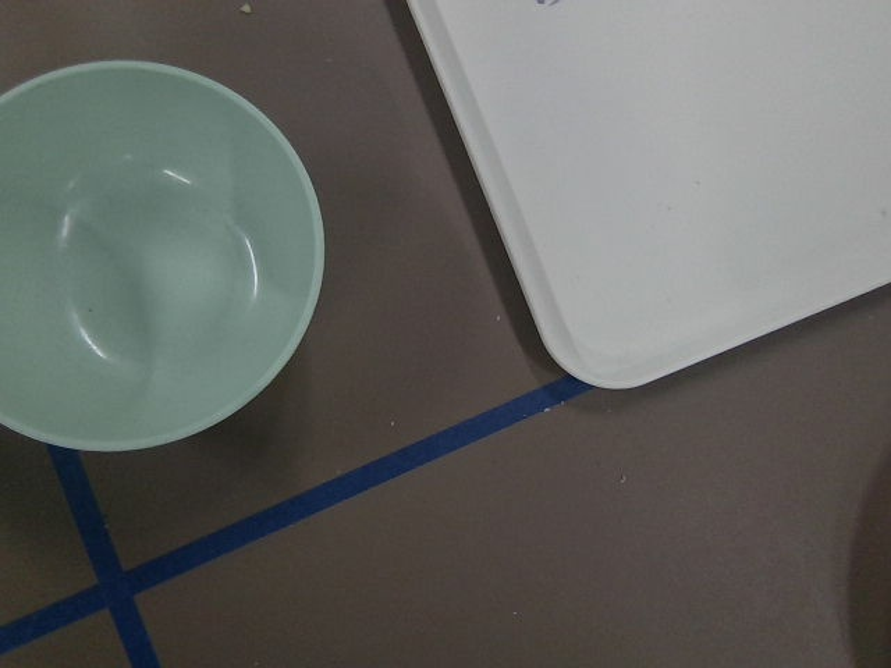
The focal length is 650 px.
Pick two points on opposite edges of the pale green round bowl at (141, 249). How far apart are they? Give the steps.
Actual span ≈ 13.0 cm
Edges: (162, 66), (162, 444)
Apparent span = 444 − 66 = 378 px
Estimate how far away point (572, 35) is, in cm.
30.4
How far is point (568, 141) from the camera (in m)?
0.297
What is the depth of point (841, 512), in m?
0.292
